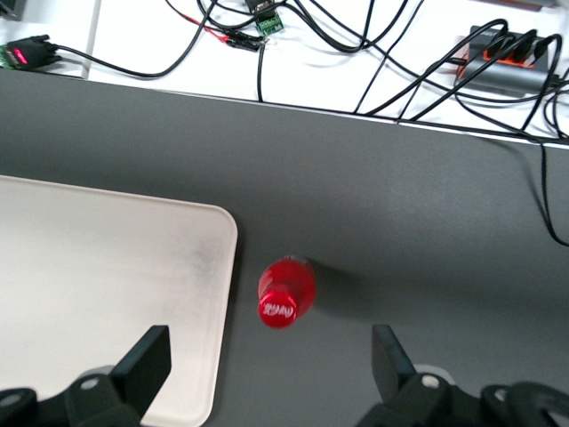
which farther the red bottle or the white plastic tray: the white plastic tray
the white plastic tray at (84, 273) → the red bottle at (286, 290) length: 31.3 centimeters
